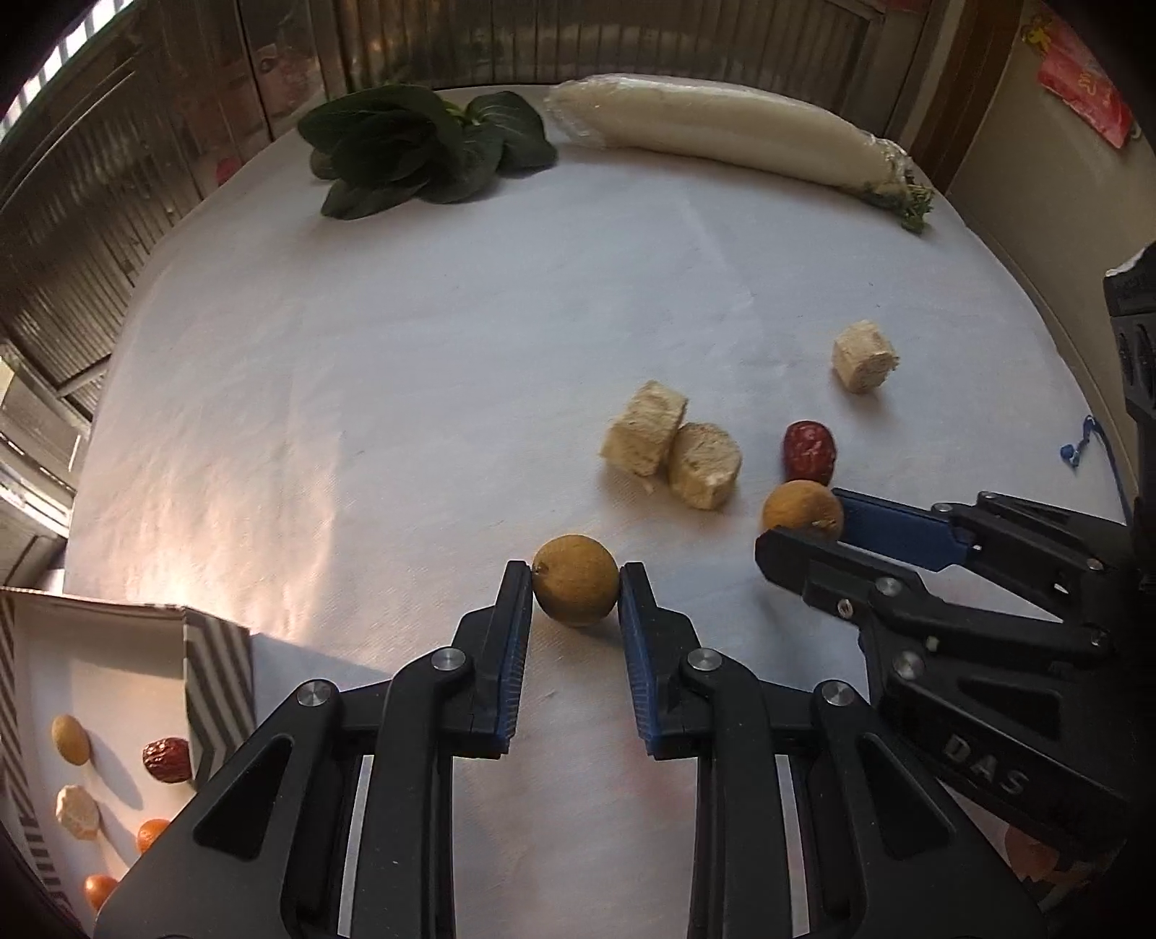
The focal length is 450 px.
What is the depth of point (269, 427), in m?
0.16
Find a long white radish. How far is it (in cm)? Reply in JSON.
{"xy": [720, 122], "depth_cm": 22.8}
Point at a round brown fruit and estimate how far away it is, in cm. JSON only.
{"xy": [576, 572], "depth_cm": 11.1}
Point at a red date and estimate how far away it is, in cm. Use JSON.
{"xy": [808, 445], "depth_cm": 14.5}
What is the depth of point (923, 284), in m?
0.23
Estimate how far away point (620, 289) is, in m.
0.19
